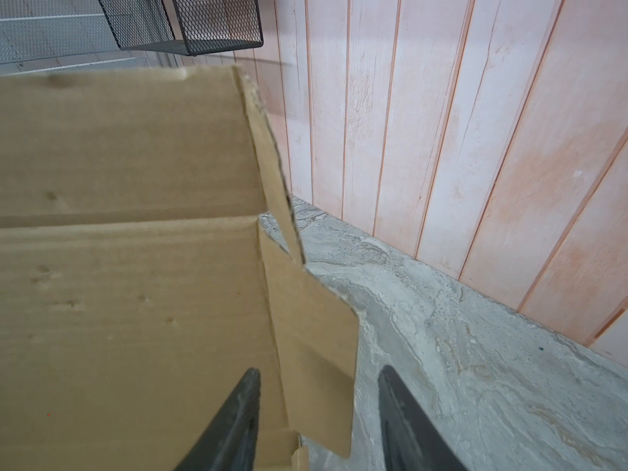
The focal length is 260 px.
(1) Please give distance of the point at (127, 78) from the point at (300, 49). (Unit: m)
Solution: 0.391
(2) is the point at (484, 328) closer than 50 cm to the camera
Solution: Yes
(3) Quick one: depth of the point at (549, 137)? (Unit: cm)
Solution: 23.4
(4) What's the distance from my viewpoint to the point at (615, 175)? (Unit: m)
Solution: 0.214
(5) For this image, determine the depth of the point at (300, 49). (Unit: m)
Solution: 0.391
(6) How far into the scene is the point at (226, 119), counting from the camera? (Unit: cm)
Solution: 7.8
